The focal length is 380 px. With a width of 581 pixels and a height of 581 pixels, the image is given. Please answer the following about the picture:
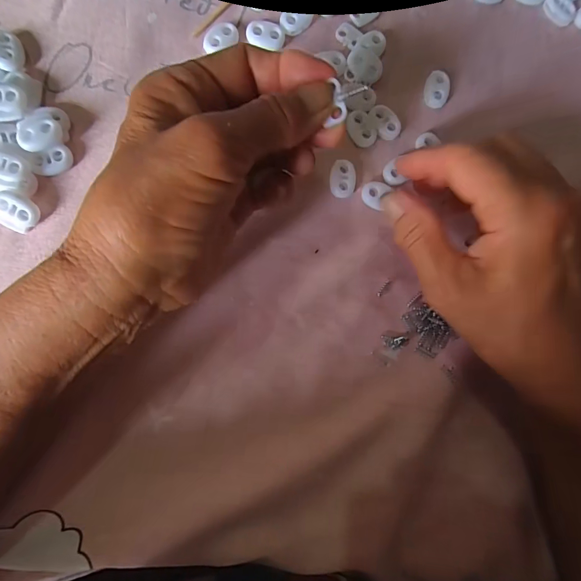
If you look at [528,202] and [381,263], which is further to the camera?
[381,263]

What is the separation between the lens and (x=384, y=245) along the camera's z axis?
22.9 cm

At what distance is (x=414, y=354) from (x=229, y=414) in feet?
0.378

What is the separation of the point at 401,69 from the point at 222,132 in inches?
6.59

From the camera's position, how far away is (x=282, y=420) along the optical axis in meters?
0.215

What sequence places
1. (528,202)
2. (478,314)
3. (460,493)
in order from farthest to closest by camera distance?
(460,493)
(478,314)
(528,202)

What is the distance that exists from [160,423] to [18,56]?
0.703ft

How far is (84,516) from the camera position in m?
0.200

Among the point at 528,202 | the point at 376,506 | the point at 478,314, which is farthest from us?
the point at 376,506

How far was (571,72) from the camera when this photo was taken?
255mm

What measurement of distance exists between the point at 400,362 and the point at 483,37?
21.4 cm

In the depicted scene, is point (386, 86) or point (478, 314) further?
point (386, 86)

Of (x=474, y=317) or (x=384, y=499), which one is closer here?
(x=474, y=317)

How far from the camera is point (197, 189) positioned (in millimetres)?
129

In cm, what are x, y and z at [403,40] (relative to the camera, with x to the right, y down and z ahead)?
(7.2, -15.8, 23.9)

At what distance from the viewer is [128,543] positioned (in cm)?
19.5

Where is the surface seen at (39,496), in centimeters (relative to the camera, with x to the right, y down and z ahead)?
(-13.2, 10.8, 19.9)

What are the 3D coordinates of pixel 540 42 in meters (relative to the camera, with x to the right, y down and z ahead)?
(0.166, -0.165, 0.251)

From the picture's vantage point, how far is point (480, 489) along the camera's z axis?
23.3 centimetres

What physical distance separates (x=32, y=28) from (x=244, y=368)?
8.82 inches

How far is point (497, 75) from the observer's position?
24.6 centimetres

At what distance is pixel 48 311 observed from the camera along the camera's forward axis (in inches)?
5.20

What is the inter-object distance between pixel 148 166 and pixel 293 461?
168mm
